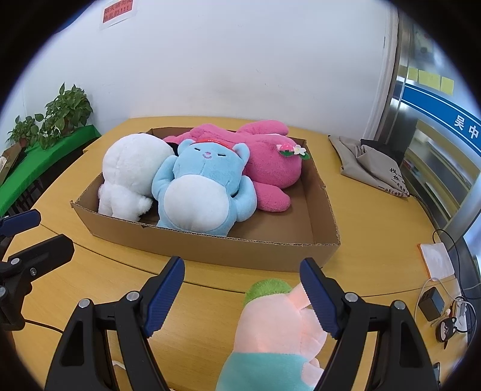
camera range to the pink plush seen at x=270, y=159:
35 centimetres
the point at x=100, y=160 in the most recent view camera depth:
50 centimetres
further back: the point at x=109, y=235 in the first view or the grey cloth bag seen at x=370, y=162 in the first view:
the grey cloth bag seen at x=370, y=162 in the first view
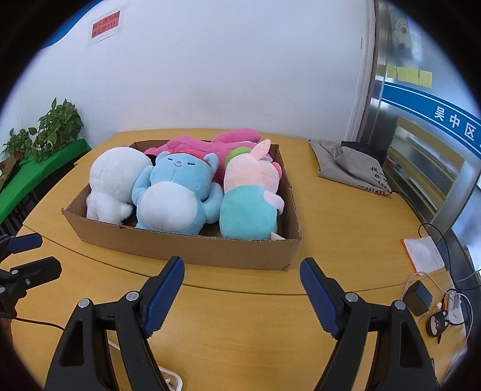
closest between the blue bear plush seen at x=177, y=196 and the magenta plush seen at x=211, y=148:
the blue bear plush
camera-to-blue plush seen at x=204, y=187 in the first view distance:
26 centimetres
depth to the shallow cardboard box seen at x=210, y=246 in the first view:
24 centimetres
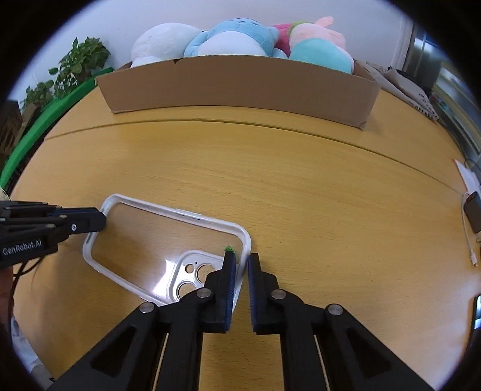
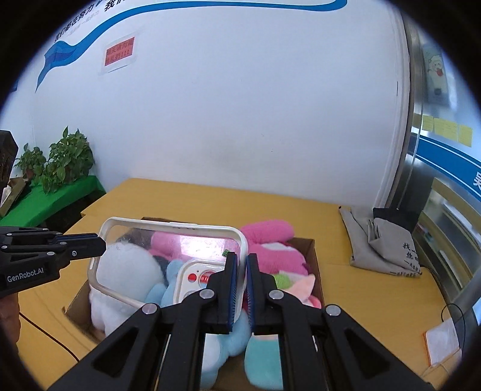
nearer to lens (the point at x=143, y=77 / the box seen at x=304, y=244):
the box seen at x=304, y=244
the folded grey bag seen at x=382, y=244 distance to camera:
44 centimetres
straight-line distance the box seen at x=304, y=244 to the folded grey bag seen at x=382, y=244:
28 centimetres
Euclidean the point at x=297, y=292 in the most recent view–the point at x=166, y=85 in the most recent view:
88 centimetres
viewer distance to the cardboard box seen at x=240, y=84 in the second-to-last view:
20 centimetres
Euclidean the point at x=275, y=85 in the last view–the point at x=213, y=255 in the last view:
70 centimetres
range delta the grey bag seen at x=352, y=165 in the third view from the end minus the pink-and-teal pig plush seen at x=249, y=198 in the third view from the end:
28 centimetres
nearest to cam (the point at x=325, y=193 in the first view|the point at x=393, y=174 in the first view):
the point at x=325, y=193 in the first view
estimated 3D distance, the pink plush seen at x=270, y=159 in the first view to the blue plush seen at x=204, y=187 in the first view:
16 centimetres
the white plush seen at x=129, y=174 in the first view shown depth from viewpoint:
27 centimetres
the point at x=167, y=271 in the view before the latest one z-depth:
13 centimetres
